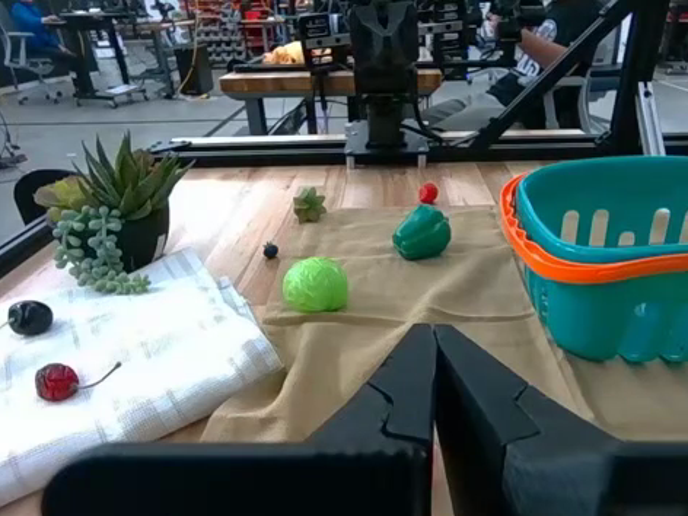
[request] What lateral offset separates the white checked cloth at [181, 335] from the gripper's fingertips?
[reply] The left/right displacement of the white checked cloth at [181, 335] relative to the tool tip is 159 millimetres to the left.
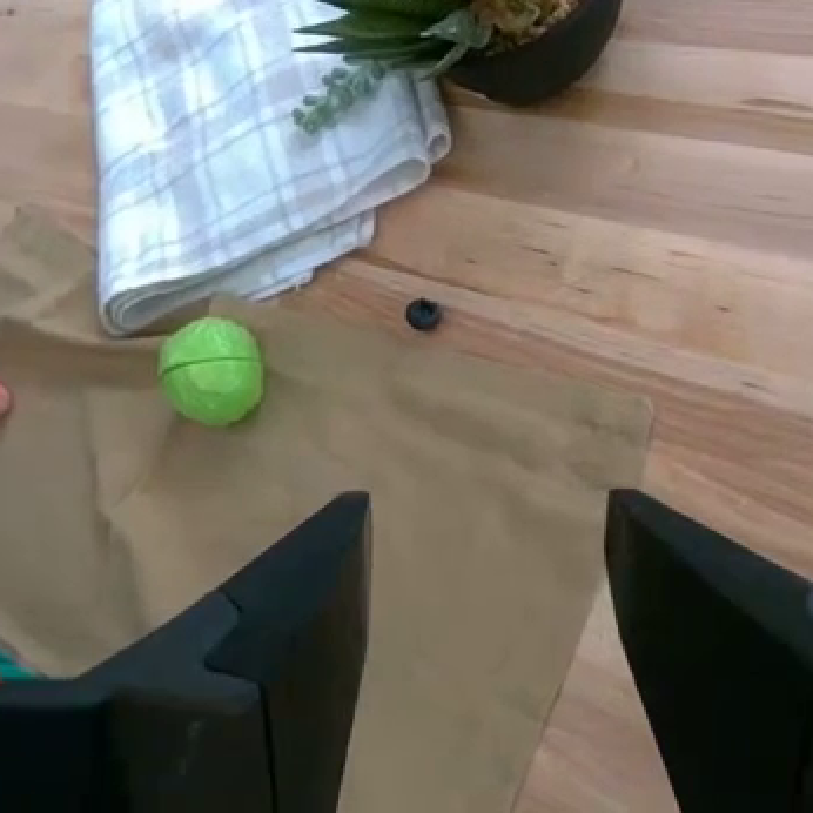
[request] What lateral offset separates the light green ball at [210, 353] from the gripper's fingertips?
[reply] The left/right displacement of the light green ball at [210, 353] relative to the tool tip is 110 millimetres to the left.
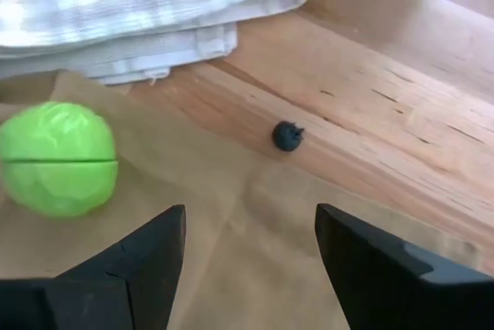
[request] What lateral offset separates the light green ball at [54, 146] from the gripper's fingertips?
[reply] The left/right displacement of the light green ball at [54, 146] relative to the tool tip is 79 millimetres to the left.
